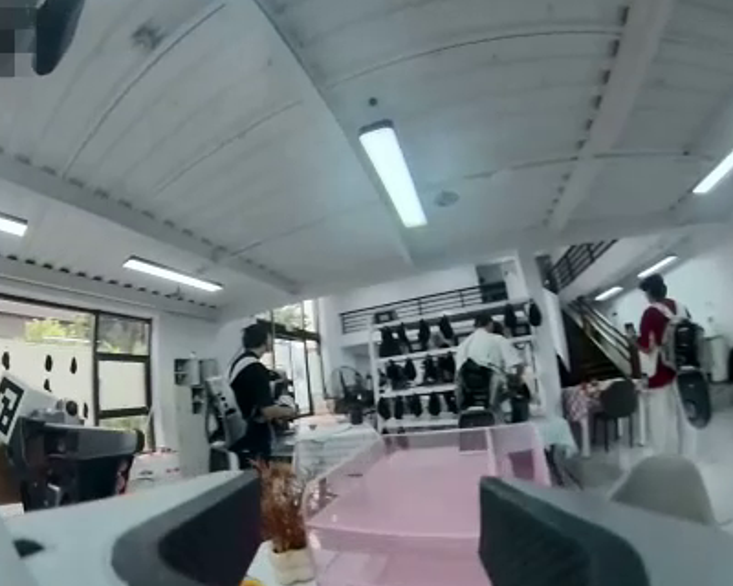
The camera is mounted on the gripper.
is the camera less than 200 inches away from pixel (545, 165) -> yes
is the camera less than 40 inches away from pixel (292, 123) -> no
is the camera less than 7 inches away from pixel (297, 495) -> no
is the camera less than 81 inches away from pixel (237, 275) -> no
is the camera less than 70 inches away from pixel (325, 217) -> no
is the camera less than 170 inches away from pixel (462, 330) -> yes
